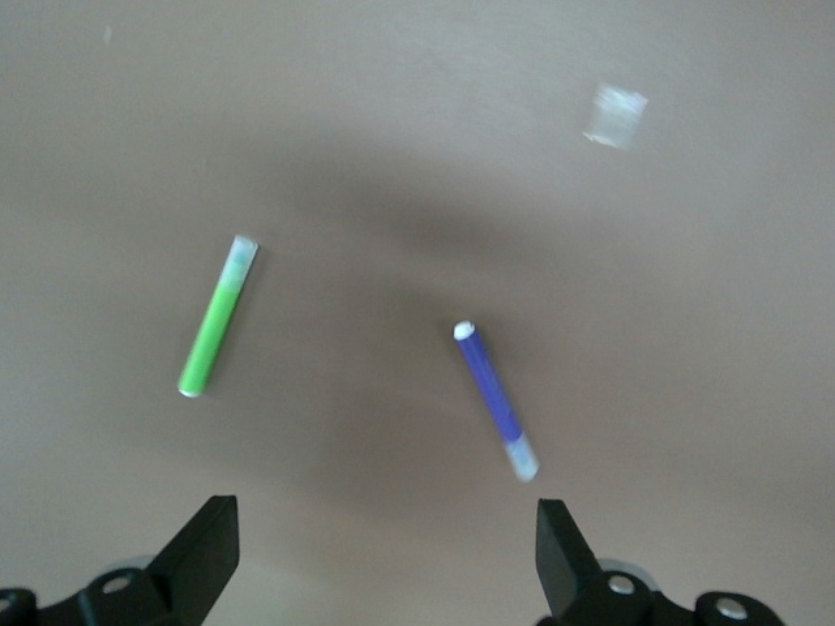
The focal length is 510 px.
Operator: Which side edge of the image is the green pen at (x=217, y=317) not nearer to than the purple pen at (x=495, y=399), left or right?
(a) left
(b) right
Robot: b
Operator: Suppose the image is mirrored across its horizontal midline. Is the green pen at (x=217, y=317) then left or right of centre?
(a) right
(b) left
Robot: b
